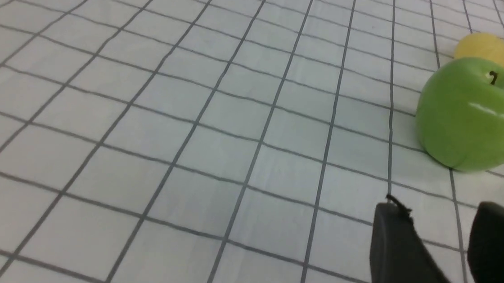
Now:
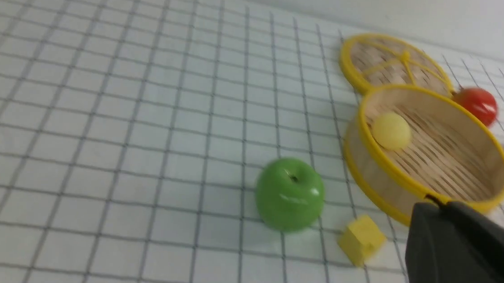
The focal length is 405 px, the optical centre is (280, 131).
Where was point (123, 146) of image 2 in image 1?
[240, 39]
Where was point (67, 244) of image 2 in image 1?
[157, 125]
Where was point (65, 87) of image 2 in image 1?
out of view
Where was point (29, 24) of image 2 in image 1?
out of view
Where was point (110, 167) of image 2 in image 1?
[222, 57]
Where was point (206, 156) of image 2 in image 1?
[342, 68]
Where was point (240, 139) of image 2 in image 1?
[388, 58]
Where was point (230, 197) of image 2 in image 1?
[375, 116]
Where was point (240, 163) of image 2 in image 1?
[388, 82]
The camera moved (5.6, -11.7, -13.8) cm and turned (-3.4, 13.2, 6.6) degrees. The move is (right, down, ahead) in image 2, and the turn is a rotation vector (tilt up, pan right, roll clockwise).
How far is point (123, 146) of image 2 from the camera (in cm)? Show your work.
Same point in image 1: (240, 39)
Lens distortion: small
With the camera's turn undone = (240, 39) rotated by (3.4, -13.2, -6.6) degrees = (128, 19)
Parallax in y = 19 − 146 = -127 px
Pixels from centre = 19 − 131 = -112 px
Depth = (focal length × move down − pixels from centre × move ahead) / parallax = (405 × (-11.7) − (-112) × (-13.8)) / (-127) = (-4738.5 − 1545.6) / (-127) = -6284.1 / (-127) = 49.5 cm
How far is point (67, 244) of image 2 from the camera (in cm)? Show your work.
Same point in image 1: (157, 125)
Lens distortion: small
With the camera's turn undone = (157, 125) rotated by (3.4, -13.2, -6.6) degrees = (44, 120)
Parallax in y = 120 − 244 = -124 px
Pixels from centre = 120 − 131 = -11 px
Depth = (focal length × move down − pixels from centre × move ahead) / parallax = (405 × (-11.7) − (-11) × (-13.8)) / (-124) = (-4738.5 − 151.8) / (-124) = -4890.3 / (-124) = 39.4 cm
